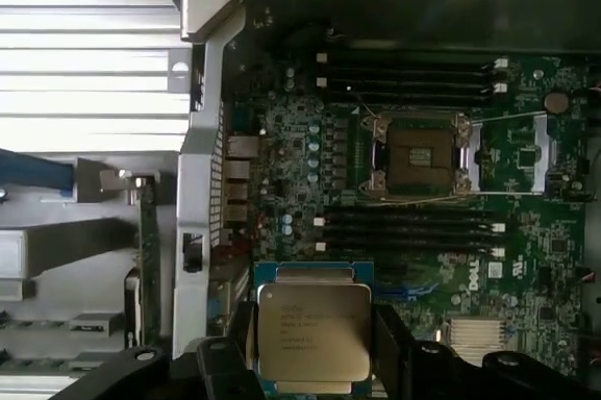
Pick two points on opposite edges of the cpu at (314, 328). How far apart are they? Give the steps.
Actual size ≈ 4.5 cm
Endpoints: (314, 261), (314, 393)
Size in pixels = 393 - 261 = 132 px
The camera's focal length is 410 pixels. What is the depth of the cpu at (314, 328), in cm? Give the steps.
Distance from the camera = focal length · actual size / size in pixels = 410 · 4.5 / 132 = 14.0 cm
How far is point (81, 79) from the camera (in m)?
0.38
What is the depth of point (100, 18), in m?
0.38
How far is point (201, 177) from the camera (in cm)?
20.6
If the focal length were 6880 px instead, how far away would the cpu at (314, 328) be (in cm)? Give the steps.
Distance from the camera = focal length · actual size / size in pixels = 6880 · 4.5 / 132 = 234.5 cm
